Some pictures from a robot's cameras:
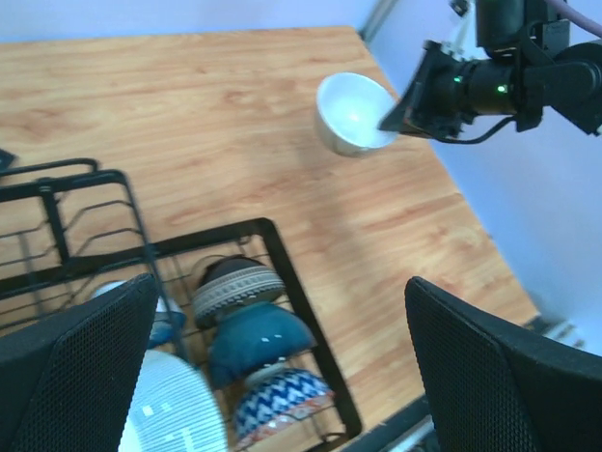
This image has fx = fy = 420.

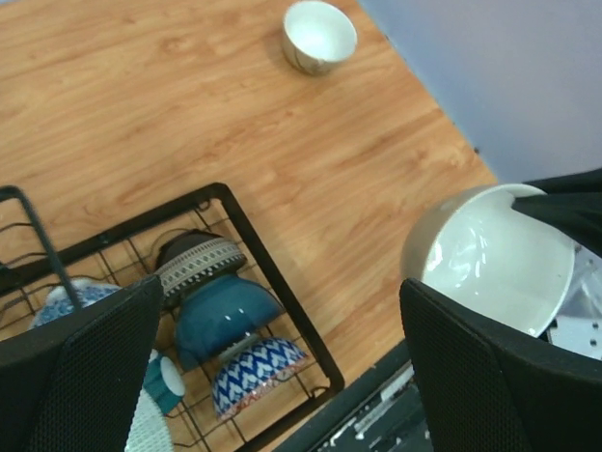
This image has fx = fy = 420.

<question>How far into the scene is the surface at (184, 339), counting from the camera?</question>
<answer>40.6cm</answer>
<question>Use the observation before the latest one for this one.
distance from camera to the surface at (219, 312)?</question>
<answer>43.6cm</answer>
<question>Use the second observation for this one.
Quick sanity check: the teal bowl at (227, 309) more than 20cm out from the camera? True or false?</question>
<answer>True</answer>
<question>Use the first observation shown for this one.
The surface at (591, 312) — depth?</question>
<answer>74.3cm</answer>
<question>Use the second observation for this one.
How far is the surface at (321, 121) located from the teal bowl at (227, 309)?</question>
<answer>37.6cm</answer>
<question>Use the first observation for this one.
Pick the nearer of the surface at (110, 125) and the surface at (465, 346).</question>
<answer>The surface at (465, 346)</answer>
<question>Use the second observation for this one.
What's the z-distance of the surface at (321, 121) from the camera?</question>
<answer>66.6cm</answer>
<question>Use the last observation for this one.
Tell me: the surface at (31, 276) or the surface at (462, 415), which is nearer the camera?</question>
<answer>The surface at (462, 415)</answer>
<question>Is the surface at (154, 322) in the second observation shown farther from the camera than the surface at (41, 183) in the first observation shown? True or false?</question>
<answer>False</answer>
